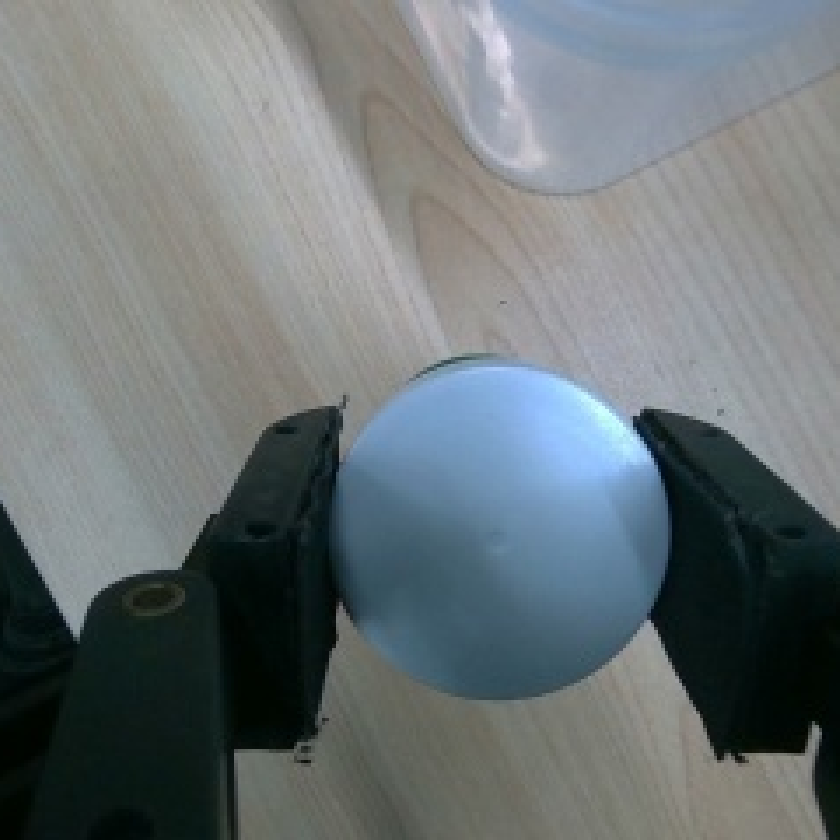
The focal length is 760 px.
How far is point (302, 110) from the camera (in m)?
0.192
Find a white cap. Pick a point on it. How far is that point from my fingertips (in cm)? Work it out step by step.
Where the fingertips would meet: pixel (482, 463), depth ≈ 11.2 cm
White cap: pixel (502, 512), depth ≈ 8.2 cm
Forward = object depth - fingertip depth = 8.2 - 11.2 = -3.0 cm
Right of the fingertips ≈ 0.0 cm
Down from the fingertips ≈ 0.4 cm
Total distance = √(forward² + right² + down²) = √((-3.0)² + 0.0² + 0.4²) = 3.0 cm
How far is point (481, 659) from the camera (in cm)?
8.3
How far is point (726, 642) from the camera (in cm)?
7.5
